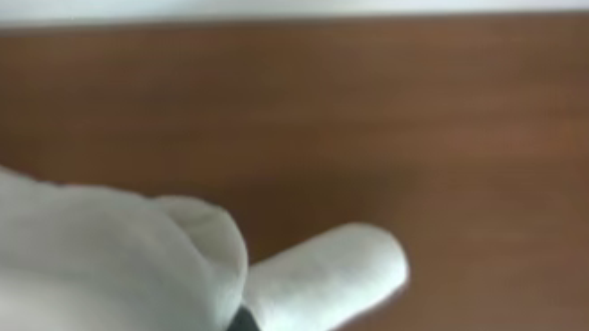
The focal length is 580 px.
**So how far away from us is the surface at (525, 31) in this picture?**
23.1 inches

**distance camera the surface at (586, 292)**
19.7 inches

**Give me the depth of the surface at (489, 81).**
21.8 inches

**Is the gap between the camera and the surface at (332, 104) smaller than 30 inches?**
yes

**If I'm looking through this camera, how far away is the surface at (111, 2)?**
18.6 inches

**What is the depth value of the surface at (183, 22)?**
19.7 inches

